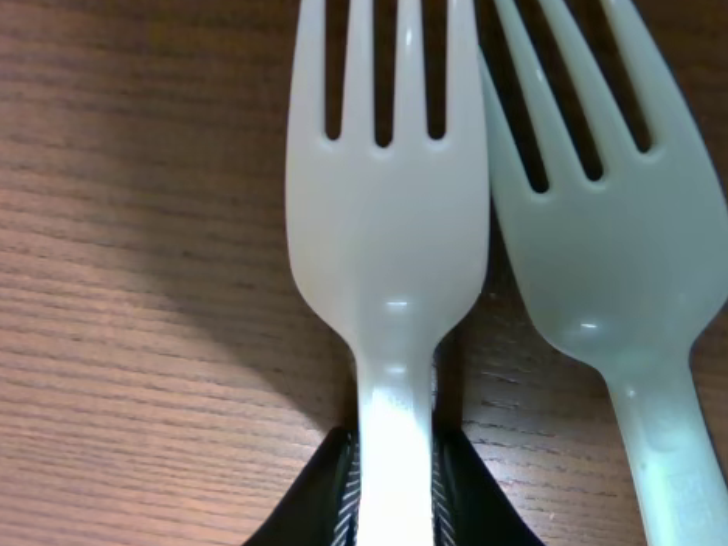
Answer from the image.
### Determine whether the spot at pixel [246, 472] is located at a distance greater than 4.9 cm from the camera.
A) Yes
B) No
A

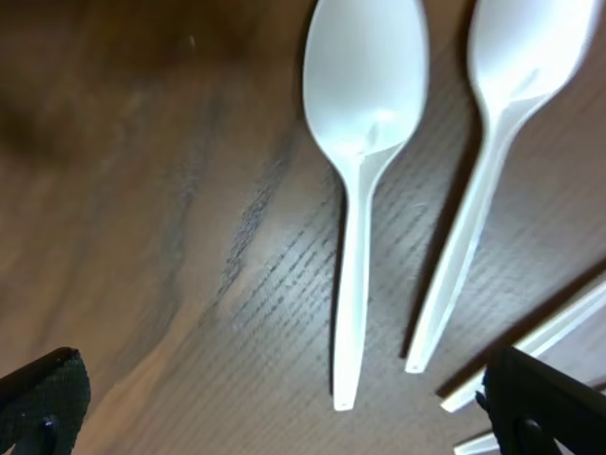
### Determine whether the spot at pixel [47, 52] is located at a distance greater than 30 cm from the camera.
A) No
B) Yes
A

